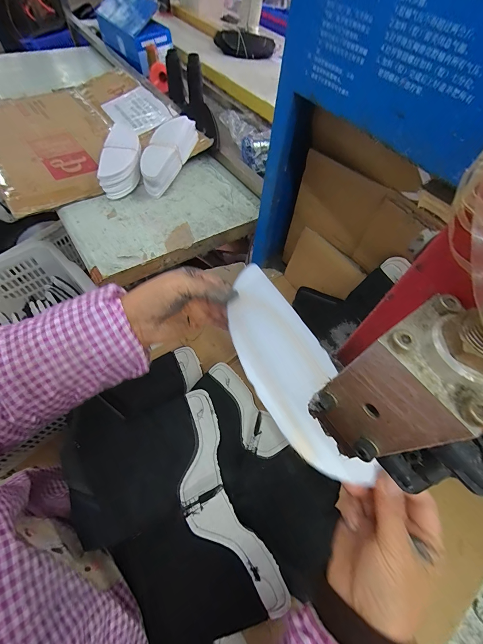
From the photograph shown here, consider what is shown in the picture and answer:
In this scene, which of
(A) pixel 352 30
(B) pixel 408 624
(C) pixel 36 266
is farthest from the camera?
(C) pixel 36 266

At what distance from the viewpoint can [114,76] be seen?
2.791 ft

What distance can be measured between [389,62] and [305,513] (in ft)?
1.587

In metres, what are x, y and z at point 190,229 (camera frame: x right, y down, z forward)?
(-0.107, -0.195, 0.587)

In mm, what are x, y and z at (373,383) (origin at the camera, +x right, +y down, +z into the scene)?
(45, 21, 96)

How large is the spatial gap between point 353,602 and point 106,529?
0.909 ft

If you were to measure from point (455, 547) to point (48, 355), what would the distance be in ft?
1.793

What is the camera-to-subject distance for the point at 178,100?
87.8 centimetres

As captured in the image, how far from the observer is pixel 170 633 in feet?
1.013

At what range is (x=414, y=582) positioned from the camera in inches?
7.64

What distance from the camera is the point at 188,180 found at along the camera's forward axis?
0.676 meters

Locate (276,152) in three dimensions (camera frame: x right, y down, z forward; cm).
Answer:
(5.0, -24.3, 40.0)

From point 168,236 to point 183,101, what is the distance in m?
0.607

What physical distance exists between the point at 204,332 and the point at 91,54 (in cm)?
113.0

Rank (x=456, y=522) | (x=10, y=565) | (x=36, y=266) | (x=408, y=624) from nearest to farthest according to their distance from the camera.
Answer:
(x=408, y=624) < (x=10, y=565) < (x=456, y=522) < (x=36, y=266)

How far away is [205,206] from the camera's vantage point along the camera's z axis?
62.9 centimetres

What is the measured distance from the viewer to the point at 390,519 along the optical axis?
20.7 cm

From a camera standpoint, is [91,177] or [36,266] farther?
[36,266]

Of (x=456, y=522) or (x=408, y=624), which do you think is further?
(x=456, y=522)

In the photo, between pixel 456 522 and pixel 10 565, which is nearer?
pixel 10 565

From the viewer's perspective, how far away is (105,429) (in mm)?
390

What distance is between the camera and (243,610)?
0.302 m

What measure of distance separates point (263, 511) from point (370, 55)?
1.642 feet
